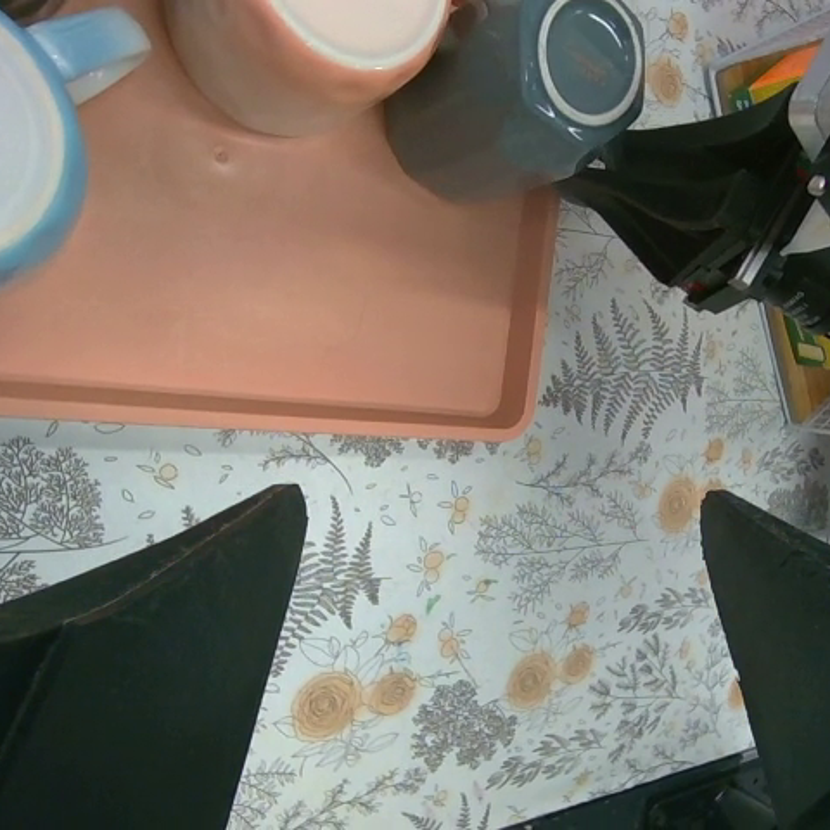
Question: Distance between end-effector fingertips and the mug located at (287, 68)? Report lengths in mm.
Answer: 173mm.

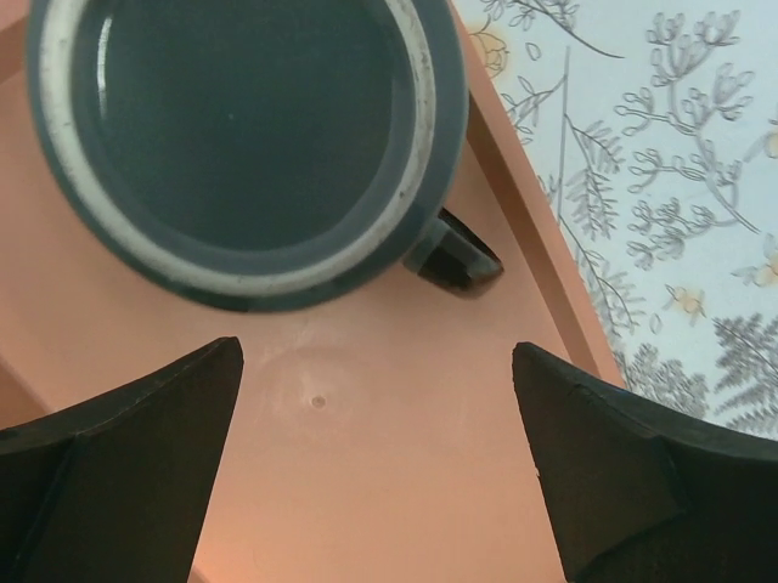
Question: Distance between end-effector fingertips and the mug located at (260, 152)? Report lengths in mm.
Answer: 78mm.

